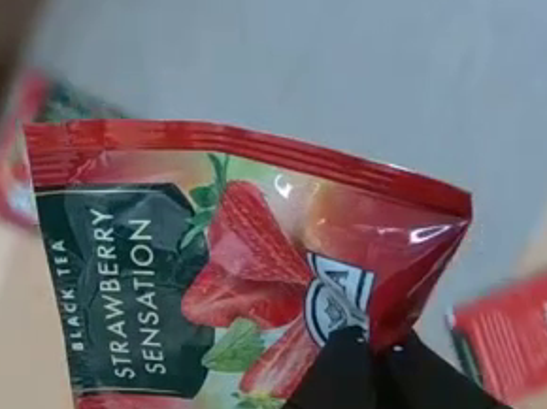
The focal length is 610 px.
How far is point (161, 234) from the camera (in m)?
0.109
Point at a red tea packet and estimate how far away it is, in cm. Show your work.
Location: (240, 240)
Opposite edges: (53, 284), (434, 279)
Size in the image = √((434 - 53)² + (284 - 279)²) = 381 px
Actual size ≈ 7.0 cm
Depth = focal length × actual size / size in the image = 610 × 7.0 / 381 = 11.2 cm
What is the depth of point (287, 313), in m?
0.109
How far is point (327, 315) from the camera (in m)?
0.107
